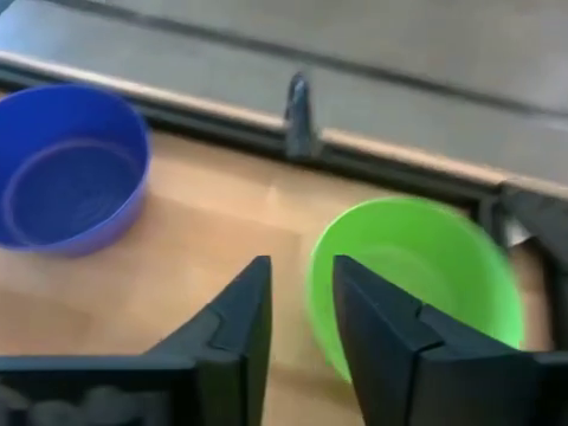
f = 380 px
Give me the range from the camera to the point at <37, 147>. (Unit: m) Around 0.268 meters
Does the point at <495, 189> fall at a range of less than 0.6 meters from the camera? Yes
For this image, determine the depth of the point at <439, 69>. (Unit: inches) Around 65.0 inches
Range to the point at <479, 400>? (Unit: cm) Around 4.5 centimeters
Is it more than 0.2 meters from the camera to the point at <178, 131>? Yes
